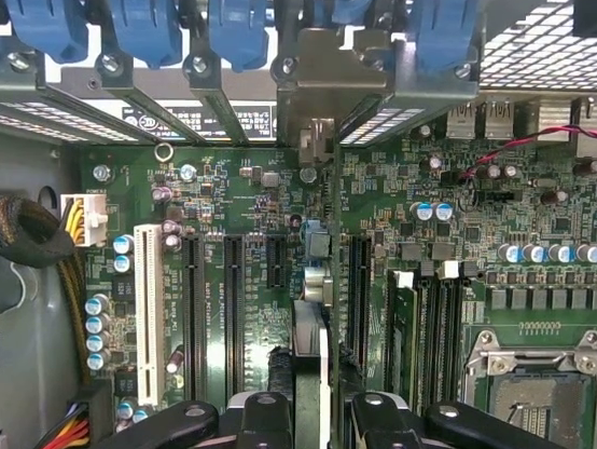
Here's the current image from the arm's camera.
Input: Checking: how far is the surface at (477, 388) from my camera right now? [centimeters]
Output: roughly 21.8 centimeters
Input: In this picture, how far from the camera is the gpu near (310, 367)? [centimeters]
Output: roughly 12.9 centimeters
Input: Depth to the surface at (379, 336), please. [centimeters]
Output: roughly 21.4 centimeters
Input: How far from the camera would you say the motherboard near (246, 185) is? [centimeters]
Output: roughly 20.7 centimeters
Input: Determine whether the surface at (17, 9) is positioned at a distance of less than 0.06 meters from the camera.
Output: no
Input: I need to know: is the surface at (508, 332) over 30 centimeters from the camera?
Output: no
